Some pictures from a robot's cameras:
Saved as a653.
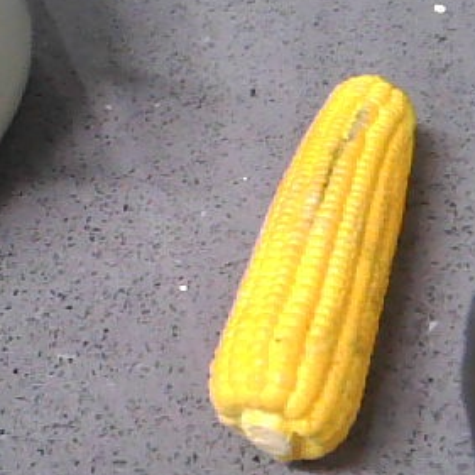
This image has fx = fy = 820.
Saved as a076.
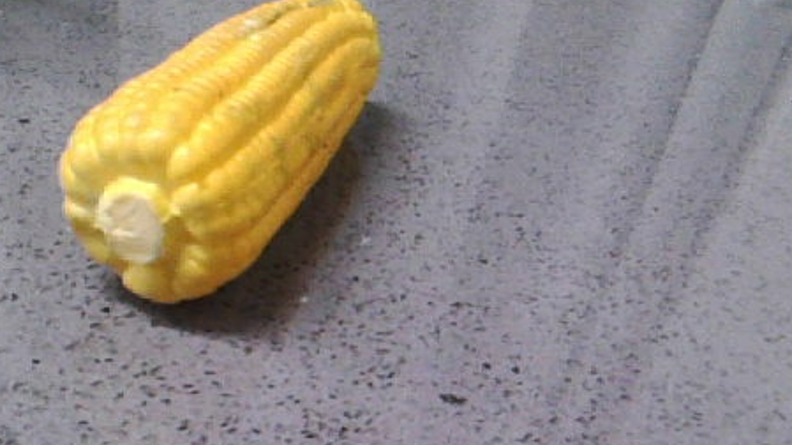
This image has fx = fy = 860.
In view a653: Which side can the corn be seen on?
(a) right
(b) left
(a) right
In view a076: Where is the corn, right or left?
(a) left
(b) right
(a) left
